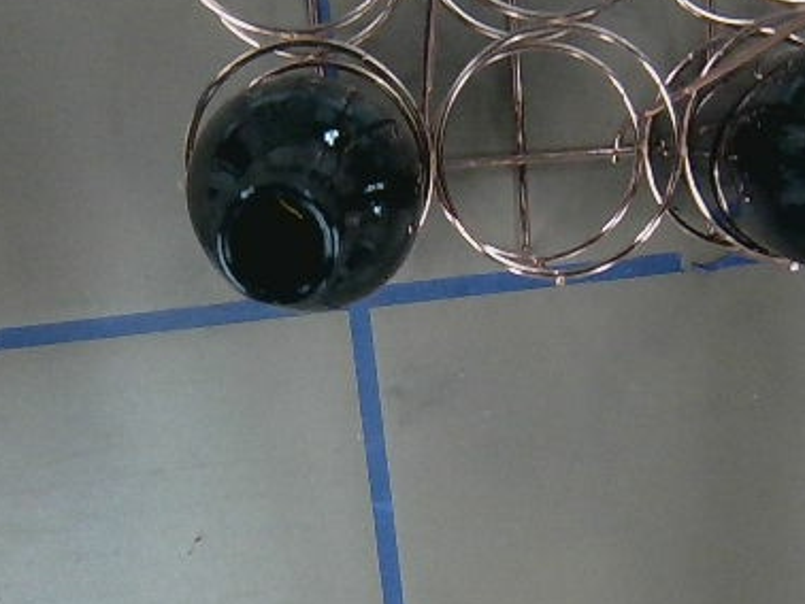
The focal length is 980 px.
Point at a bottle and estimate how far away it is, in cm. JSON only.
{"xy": [318, 145], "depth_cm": 27.0}
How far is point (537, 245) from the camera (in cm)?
45.9
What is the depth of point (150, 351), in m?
0.463
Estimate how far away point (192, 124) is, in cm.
42.9
